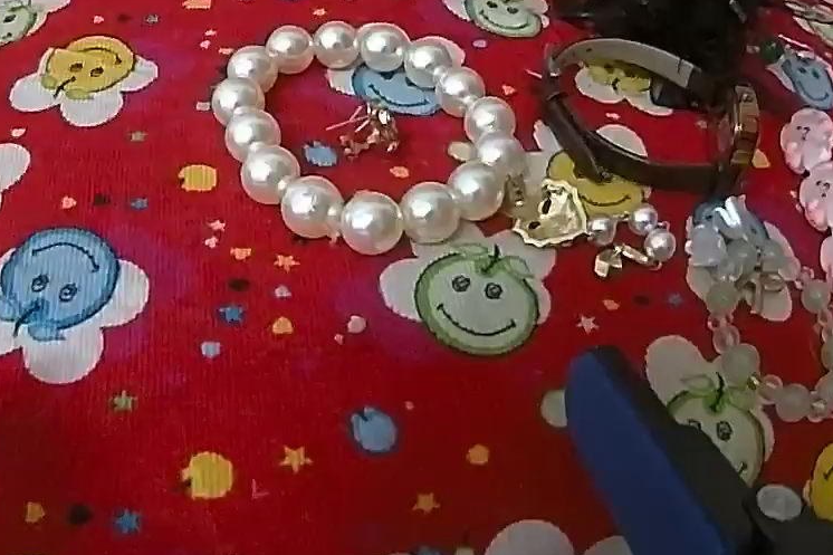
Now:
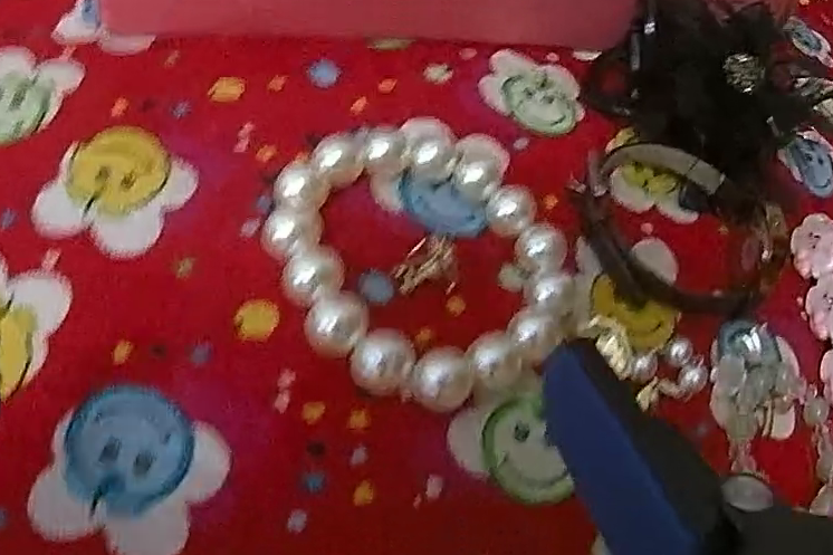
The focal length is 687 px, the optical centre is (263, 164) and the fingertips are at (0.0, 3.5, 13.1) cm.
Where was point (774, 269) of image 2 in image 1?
[750, 146]
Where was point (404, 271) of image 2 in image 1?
[348, 140]
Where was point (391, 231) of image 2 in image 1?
[341, 111]
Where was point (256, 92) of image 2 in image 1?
[224, 5]
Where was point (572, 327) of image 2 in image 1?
[520, 189]
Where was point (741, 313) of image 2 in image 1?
[717, 189]
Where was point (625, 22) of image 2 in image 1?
out of view
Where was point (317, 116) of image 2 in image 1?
[278, 20]
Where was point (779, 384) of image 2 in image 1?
[767, 261]
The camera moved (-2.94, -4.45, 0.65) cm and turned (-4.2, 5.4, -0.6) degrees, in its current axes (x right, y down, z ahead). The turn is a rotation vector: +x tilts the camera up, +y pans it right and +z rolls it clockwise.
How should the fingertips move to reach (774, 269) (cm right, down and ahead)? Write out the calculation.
Same point in image 1: (750, 146)
Lens distortion: too large to triangulate
Estimated depth ≈ 14.8 cm
Right of the camera ≈ 14.0 cm
Down from the camera ≈ 2.9 cm
From the fingertips = (right, down, depth) - fingertips = (14.0, 2.9, 14.8) - (0.0, 3.5, 13.1) = (14.0, -0.6, 1.7) cm
Would the fingertips close on that exact spot? no
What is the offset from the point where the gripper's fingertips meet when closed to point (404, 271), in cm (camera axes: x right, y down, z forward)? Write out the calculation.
Same point in image 1: (348, 140)
Lens distortion: small
With the camera's turn undone = (348, 140) rotated by (4.2, -5.4, 0.6) degrees = (284, 90)
Parallax in y = 90 - 271 = -181 px
Pixels from centre = 90 - 164 = -74 px
Depth = (focal length * move down - pixels from centre * move ahead) / parallax = (687 * (-4.45) - (-74) * 0.65) / (-181) = (-3057.15 - (-48.1)) / (-181) = -3009.05 / (-181) = 16.6 cm
Right of the camera = (x - centre x) * depth / focal length = (404 - 263) * 16.6 / 687 = 3.4 cm
Down from the camera = (y - centre y) * depth / focal length = (271 - 164) * 16.6 / 687 = 2.6 cm
From the fingertips = (right, down, depth) - fingertips = (3.4, 2.6, 16.6) - (0.0, 3.5, 13.1) = (3.4, -0.9, 3.5) cm
Would the fingertips close on that exact spot? no
